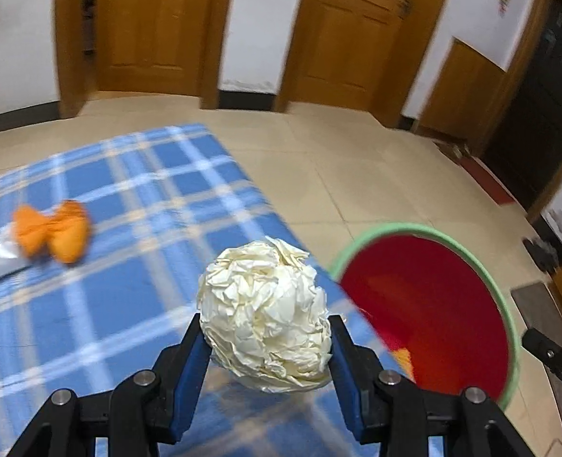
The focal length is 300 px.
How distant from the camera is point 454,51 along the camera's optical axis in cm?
159.8

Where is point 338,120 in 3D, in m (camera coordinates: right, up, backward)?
(0.394, 0.746, -1.913)

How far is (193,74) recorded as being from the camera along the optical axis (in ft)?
5.383

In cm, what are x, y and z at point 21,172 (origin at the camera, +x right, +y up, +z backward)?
(-29.6, 7.0, -23.8)

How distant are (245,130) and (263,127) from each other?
116 mm

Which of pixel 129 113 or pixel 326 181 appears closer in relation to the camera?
pixel 326 181

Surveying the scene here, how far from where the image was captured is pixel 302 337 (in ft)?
0.301

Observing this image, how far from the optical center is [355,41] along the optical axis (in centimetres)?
171.9

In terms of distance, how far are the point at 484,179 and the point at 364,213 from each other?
59.54 inches

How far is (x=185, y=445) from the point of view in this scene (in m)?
0.124

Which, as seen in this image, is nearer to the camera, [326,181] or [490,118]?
[326,181]

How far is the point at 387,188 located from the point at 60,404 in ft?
4.992

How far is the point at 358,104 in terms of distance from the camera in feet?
6.987

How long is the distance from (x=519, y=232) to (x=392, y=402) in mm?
2192

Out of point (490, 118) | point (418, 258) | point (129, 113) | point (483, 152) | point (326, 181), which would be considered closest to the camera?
point (418, 258)

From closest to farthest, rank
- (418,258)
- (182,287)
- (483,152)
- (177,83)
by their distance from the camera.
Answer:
1. (182,287)
2. (418,258)
3. (177,83)
4. (483,152)

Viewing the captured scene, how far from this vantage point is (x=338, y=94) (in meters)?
2.021

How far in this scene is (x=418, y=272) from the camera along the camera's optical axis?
0.361 meters

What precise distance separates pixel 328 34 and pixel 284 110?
2.043ft

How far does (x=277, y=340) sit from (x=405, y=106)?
228.6 centimetres

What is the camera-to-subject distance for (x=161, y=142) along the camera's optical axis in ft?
1.045

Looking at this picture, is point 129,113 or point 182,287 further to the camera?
point 129,113

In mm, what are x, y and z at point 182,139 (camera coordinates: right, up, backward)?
(-116, 108, -330)
